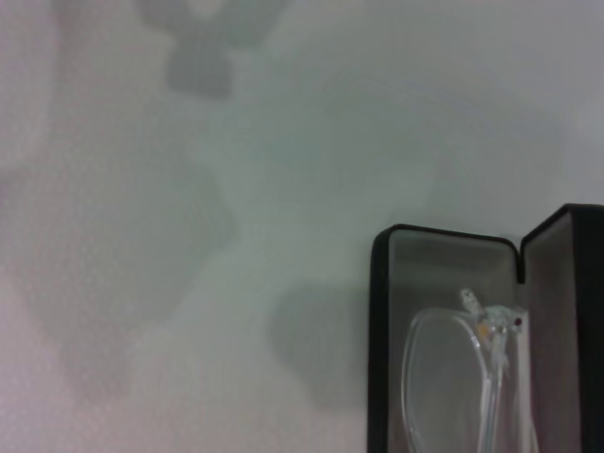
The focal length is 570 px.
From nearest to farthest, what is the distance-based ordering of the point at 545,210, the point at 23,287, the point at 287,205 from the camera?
1. the point at 23,287
2. the point at 287,205
3. the point at 545,210

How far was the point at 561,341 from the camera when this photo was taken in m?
0.203

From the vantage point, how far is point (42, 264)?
201mm

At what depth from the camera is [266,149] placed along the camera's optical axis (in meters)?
0.241

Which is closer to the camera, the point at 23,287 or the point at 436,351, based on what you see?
the point at 23,287

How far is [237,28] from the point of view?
9.71 inches

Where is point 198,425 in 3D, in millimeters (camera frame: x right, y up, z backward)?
(-40, -72, -209)

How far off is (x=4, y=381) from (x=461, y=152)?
0.699 feet

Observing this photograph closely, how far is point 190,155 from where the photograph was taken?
0.748 feet

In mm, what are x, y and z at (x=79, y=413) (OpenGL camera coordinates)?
(-78, -63, -196)

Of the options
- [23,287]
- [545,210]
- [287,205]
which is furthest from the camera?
[545,210]

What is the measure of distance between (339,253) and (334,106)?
0.067 metres

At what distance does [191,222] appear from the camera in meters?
0.223

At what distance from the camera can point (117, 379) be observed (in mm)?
203

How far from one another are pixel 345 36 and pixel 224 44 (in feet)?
0.193

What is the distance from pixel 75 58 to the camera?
0.718 ft

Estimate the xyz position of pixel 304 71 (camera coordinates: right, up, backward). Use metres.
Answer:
(-0.002, 0.070, -0.255)

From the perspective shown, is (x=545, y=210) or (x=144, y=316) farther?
(x=545, y=210)

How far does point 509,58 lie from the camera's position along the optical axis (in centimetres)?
29.9

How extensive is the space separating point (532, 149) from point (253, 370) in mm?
180

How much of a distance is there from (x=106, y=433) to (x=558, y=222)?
0.576 ft

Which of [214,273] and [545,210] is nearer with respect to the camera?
[214,273]

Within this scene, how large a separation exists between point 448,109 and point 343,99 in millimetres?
56
